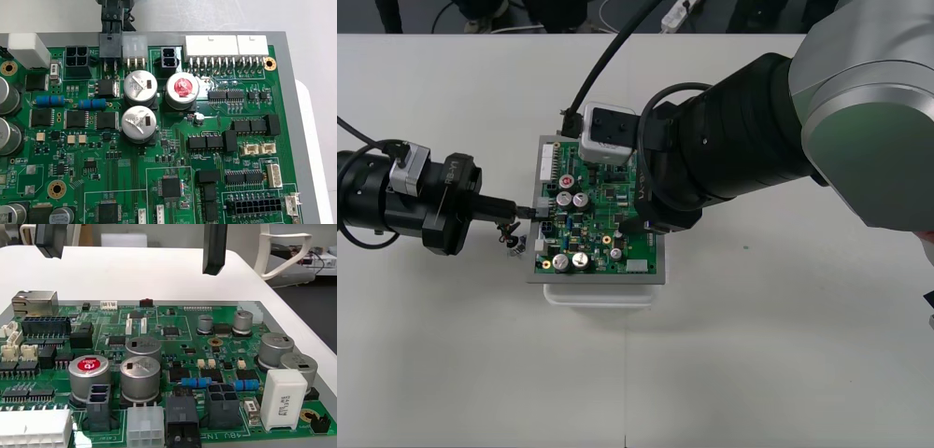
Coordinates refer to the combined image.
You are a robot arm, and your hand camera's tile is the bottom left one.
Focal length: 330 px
**length the white block at [283, 400] please**
approximately 1.0 inches

**How much jaw opening does the white connector at [145, 431] require?**
approximately 0.6 inches

**Looking at the white block at [283, 400], how wide is it?**
approximately 0.6 inches

**The white connector at [145, 431] and the white block at [283, 400]: distance?**
approximately 2.2 inches

**What is the distance between the camera and the white connector at [145, 431]?**
approximately 4.9 inches

